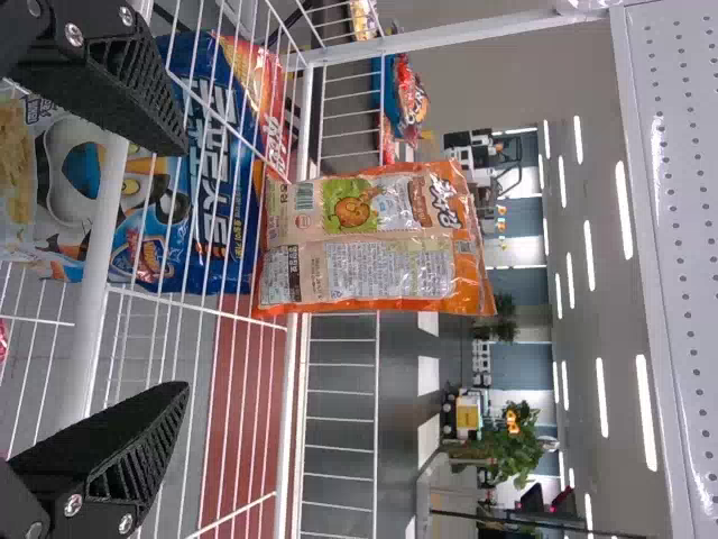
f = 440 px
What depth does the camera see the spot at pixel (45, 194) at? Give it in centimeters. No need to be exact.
approximately 42 centimeters
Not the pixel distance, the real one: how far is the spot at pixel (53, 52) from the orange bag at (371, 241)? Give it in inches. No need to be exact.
approximately 12 inches
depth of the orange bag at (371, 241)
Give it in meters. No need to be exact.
approximately 0.40 meters
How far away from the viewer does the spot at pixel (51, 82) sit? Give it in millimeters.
approximately 112 millimeters
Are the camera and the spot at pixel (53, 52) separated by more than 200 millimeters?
nope
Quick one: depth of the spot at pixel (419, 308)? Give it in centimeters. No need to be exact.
approximately 41 centimeters
